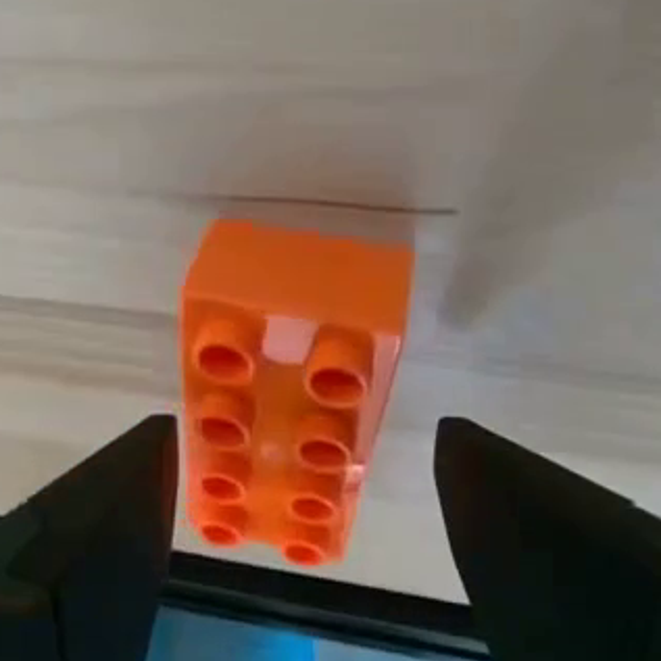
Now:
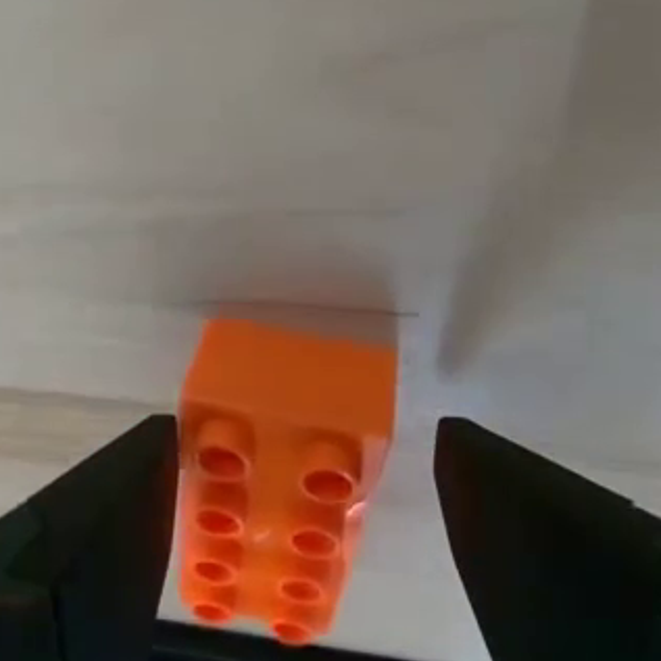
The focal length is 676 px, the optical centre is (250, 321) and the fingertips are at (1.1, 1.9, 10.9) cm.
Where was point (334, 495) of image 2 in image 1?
[344, 397]
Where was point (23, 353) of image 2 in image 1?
[22, 256]
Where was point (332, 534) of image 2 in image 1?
[343, 444]
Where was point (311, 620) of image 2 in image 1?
[324, 540]
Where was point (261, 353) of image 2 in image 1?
[270, 249]
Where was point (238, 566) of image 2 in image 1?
[246, 482]
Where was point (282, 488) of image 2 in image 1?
[289, 394]
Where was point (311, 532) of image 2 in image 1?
[321, 442]
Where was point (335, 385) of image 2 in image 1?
[348, 282]
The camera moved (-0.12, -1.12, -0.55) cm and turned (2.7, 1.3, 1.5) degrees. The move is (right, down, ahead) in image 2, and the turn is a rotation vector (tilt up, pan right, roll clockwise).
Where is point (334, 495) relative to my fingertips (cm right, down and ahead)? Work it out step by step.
Match in image 1: (344, 397)
Lens distortion: small
Corrected for the turn = (344, 397) rotated by (-2.7, -1.3, -1.5) degrees = (331, 427)
Disparity in y = 427 - 495 = -68 px
Pixels from centre = 427 - 321 = 106 px
Depth = (focal length * move down - pixels from centre * move ahead) / disparity = (676 * (-1.12) - 106 * (-0.55)) / (-68) = (-757.12 - (-58.3)) / (-68) = -698.82 / (-68) = 10.3 cm
Right of the camera = (x - centre x) * depth / focal length = (334 - 250) * 10.3 / 676 = 1.3 cm
Down from the camera = (y - centre y) * depth / focal length = (495 - 321) * 10.3 / 676 = 2.7 cm
Offset = (right, down, depth) - fingertips = (1.3, 2.7, 10.3) - (1.1, 1.9, 10.9) = (0.2, 0.8, -0.6) cm
Would the fingertips close on that exact spot? yes
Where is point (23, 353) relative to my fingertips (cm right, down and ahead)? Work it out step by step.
Match in image 1: (22, 256)
Lens distortion: small
Corrected for the turn = (22, 256) rotated by (-2.7, -1.3, -1.5) degrees = (4, 294)
Disparity in y = 294 - 353 = -59 px
Pixels from centre = 294 - 321 = -27 px
Depth = (focal length * move down - pixels from centre * move ahead) / disparity = (676 * (-1.12) - (-27) * (-0.55)) / (-59) = (-757.12 - 14.85) / (-59) = -771.97 / (-59) = 13.1 cm
Right of the camera = (x - centre x) * depth / focal length = (23 - 250) * 13.1 / 676 = -4.4 cm
Down from the camera = (y - centre y) * depth / focal length = (353 - 321) * 13.1 / 676 = 0.6 cm
Offset = (right, down, depth) - fingertips = (-4.4, 0.6, 13.1) - (1.1, 1.9, 10.9) = (-5.5, -1.3, 2.2) cm
Would the fingertips close on that exact spot? no
